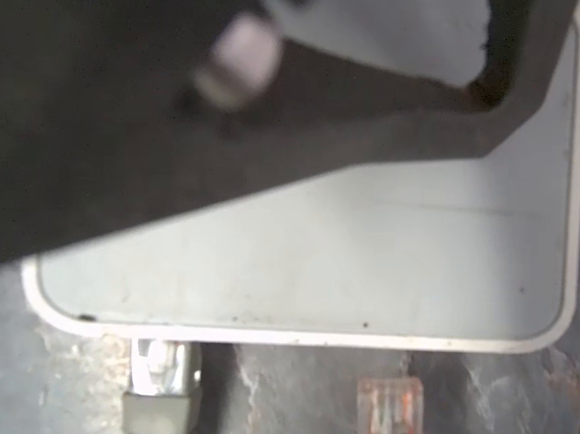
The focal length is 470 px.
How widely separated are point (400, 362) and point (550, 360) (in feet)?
0.12

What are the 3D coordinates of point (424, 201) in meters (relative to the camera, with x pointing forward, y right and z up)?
(0.090, 0.027, 0.003)

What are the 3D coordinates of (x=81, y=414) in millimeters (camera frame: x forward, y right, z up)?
(114, -46, -42)

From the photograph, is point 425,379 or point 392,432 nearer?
point 392,432

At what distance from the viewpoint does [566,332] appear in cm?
10.5

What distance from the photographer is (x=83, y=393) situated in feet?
0.38

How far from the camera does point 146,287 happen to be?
0.09 m

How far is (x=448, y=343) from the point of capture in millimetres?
88

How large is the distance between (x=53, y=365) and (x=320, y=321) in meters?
0.06

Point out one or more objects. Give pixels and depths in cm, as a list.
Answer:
- grey plug (160, 408): 10.8 cm
- white switch (357, 261): 9.0 cm

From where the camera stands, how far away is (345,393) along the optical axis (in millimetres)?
109

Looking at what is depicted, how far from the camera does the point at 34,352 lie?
4.58 inches

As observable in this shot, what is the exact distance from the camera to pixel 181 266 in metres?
0.09

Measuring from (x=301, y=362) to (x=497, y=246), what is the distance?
0.05 meters

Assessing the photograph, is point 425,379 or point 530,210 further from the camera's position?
point 425,379

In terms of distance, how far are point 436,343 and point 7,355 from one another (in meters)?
0.10

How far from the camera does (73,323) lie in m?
0.10

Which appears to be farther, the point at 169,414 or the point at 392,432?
the point at 169,414
